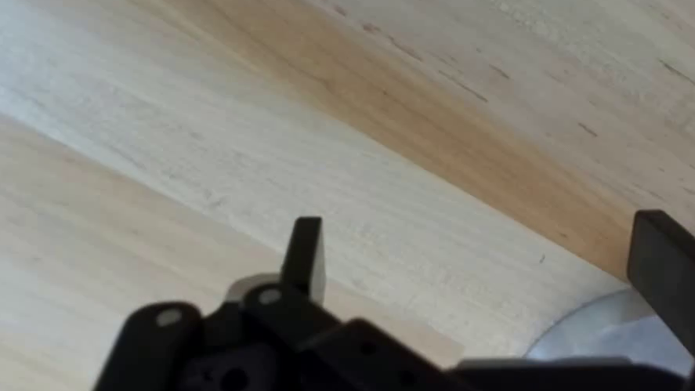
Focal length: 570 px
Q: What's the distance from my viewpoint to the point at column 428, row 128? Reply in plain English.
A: About 22.8 centimeters.
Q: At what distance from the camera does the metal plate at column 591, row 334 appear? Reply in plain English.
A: Looks like 24.6 centimeters.
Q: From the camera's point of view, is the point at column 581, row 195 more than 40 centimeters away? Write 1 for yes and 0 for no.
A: 0
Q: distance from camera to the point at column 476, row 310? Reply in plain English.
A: About 25.8 centimeters.
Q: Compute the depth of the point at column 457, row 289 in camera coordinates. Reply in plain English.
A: 25.4 centimeters or so.
